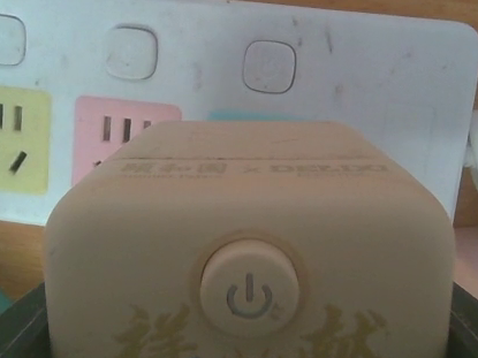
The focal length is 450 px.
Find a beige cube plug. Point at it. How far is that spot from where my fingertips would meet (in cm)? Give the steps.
Where the fingertips would meet: at (250, 279), depth ≈ 9.5 cm
Beige cube plug: at (249, 272), depth ≈ 5.7 cm
Forward = object depth - fingertip depth = 5.7 - 9.5 = -3.8 cm
Right of the fingertips ≈ 0.0 cm
Down from the fingertips ≈ -1.5 cm
Straight-line distance = √(forward² + right² + down²) = √((-3.8)² + 0.0² + (-1.5)²) = 4.1 cm
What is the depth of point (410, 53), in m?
0.13
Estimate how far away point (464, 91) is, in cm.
13.0
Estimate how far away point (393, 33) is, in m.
0.13
